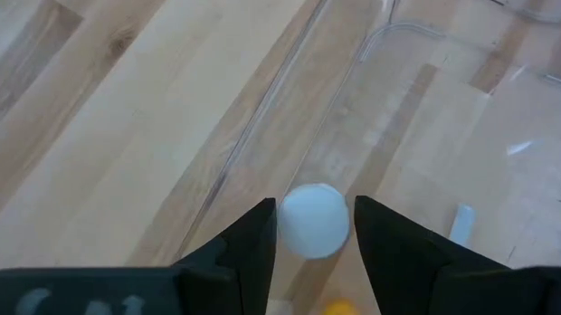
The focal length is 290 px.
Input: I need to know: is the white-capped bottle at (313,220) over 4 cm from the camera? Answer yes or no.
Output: Yes.
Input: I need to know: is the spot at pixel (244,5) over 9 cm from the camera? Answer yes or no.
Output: Yes.
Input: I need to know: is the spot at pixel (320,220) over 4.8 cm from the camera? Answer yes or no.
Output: Yes.
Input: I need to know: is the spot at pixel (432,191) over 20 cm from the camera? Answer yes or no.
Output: No.
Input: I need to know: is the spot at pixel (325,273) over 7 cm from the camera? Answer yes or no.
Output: Yes.
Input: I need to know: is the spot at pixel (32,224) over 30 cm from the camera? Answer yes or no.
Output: No.
